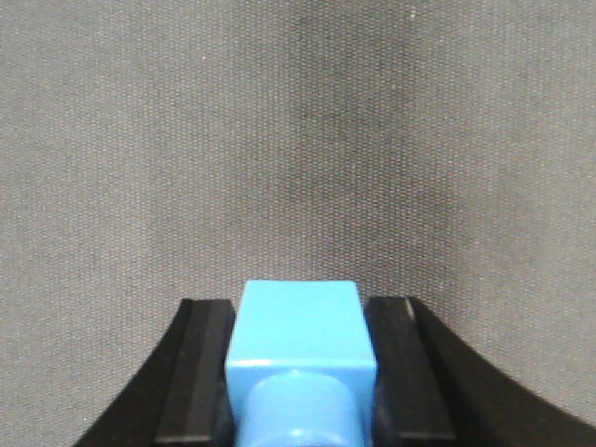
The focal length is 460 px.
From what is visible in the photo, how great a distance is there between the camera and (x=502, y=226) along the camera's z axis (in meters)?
0.197

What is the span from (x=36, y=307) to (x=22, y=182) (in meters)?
0.057

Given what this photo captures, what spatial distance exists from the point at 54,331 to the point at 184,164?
0.098 m

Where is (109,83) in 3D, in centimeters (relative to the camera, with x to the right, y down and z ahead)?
(-8.0, -5.4, 20.0)

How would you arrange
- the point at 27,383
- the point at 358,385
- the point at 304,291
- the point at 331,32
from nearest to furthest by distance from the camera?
the point at 358,385, the point at 304,291, the point at 331,32, the point at 27,383

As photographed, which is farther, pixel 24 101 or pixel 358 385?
pixel 24 101

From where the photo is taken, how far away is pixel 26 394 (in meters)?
0.215

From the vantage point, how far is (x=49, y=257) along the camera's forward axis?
0.685 feet

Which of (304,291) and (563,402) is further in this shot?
(563,402)

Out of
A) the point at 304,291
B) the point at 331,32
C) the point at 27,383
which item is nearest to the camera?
the point at 304,291

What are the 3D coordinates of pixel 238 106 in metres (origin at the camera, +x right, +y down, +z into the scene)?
(-0.025, -0.044, 0.198)

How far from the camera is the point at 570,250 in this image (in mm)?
195

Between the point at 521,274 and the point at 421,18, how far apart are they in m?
0.116

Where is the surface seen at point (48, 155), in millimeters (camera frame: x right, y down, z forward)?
(-109, -23, 204)

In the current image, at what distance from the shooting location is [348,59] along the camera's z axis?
0.193 m

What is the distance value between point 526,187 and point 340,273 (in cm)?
8.6

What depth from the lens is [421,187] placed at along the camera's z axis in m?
0.199

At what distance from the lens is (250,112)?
0.198 meters

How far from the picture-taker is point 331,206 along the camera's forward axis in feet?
0.663

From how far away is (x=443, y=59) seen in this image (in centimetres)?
19.3

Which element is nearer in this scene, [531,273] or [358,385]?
[358,385]

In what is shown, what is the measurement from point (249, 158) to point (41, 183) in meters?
0.093

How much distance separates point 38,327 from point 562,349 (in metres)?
0.232
